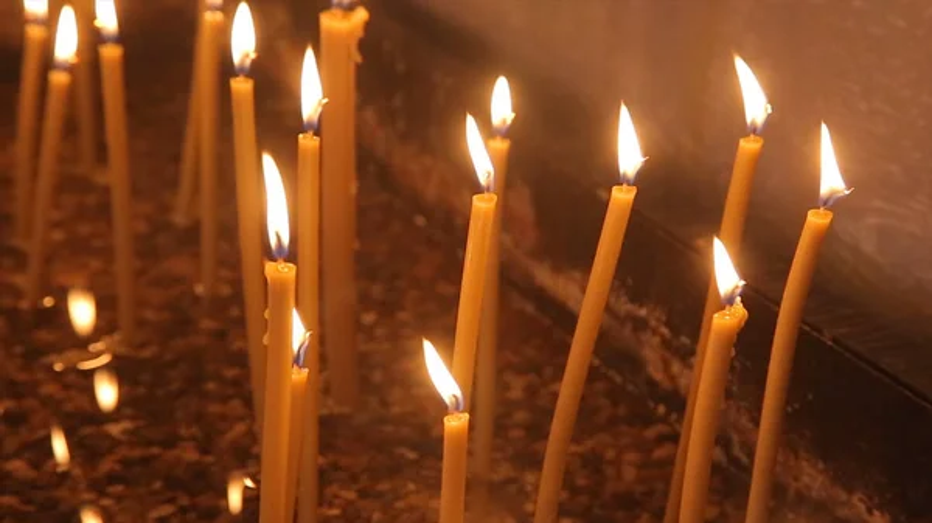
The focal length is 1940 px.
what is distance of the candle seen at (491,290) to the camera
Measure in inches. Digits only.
27.3
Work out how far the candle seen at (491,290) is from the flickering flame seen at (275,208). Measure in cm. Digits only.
12.5
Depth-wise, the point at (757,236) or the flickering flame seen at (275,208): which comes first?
flickering flame seen at (275,208)
